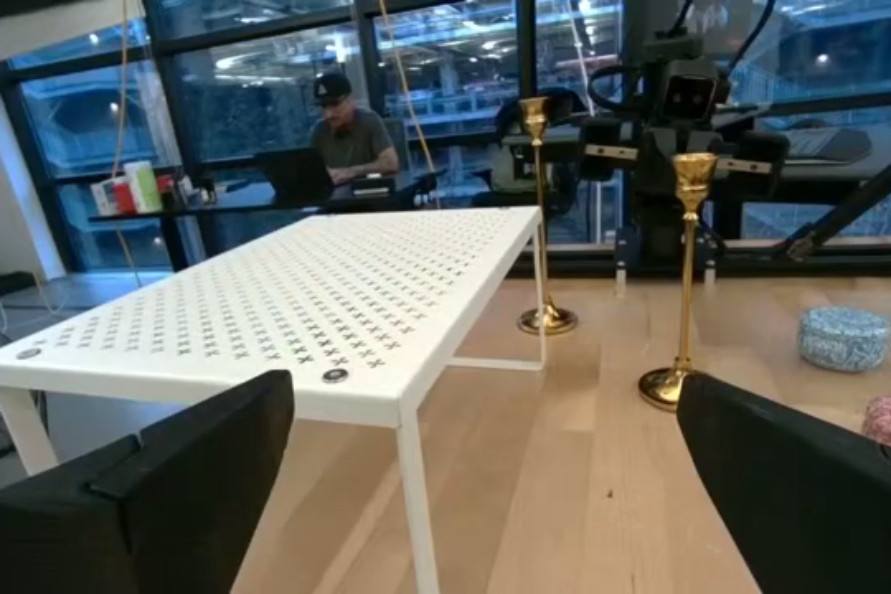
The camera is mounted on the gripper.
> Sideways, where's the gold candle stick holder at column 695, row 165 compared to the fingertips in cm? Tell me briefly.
It's 19.8 cm to the right.
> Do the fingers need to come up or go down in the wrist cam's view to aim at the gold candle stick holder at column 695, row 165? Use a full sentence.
It has to go up to point at the gold candle stick holder at column 695, row 165.
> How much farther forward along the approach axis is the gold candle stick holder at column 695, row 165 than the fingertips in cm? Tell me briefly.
34.1 cm in the pointing direction.
